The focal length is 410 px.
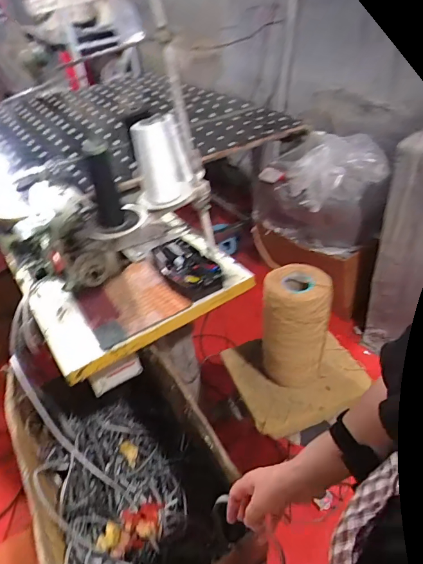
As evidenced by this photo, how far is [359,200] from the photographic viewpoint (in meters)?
1.670

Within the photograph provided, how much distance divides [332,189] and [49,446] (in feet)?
4.552

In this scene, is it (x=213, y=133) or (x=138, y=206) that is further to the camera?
(x=213, y=133)

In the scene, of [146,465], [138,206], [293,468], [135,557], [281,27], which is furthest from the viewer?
[281,27]

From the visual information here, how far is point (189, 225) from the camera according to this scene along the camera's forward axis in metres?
1.380

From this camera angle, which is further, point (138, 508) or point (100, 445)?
point (100, 445)

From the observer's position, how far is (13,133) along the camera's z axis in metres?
2.113

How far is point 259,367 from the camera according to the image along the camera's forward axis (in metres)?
1.158

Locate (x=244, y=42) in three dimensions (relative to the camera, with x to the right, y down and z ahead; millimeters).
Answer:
(171, -1237, 2121)

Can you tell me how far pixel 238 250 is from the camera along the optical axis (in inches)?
92.39

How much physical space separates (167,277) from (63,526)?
69.7 centimetres

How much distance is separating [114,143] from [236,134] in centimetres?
53.9

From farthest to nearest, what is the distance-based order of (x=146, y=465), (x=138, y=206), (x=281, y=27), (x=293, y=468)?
(x=281, y=27), (x=146, y=465), (x=138, y=206), (x=293, y=468)

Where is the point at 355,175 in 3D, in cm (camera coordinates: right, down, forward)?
(56.4, -41.8, 161.5)

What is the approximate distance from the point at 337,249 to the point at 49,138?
4.915 ft

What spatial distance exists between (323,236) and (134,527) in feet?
4.305

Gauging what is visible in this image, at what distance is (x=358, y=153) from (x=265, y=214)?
0.507m

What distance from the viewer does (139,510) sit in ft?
3.661

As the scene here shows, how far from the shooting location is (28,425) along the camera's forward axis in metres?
1.337

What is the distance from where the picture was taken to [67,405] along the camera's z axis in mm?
1322

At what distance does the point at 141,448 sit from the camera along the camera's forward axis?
4.236 feet

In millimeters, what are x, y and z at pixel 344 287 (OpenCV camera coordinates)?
(597, 24, 1841)
